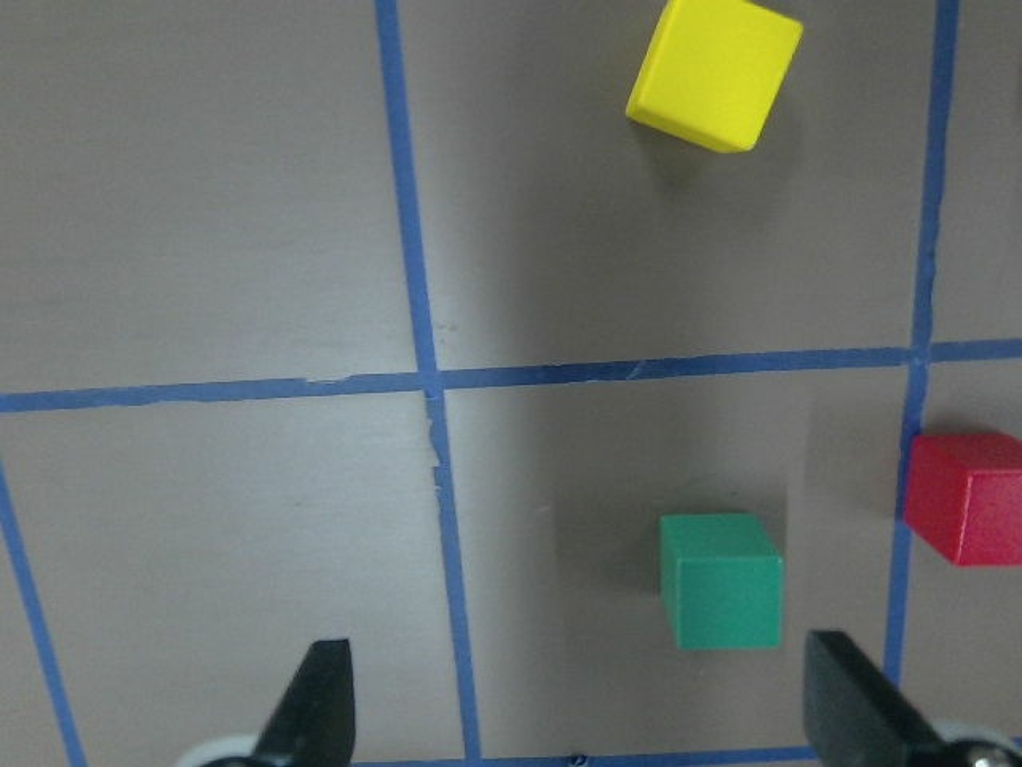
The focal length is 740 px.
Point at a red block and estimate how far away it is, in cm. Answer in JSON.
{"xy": [963, 504], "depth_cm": 33.4}
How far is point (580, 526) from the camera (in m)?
0.393
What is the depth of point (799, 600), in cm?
40.2
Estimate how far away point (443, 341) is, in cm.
36.8
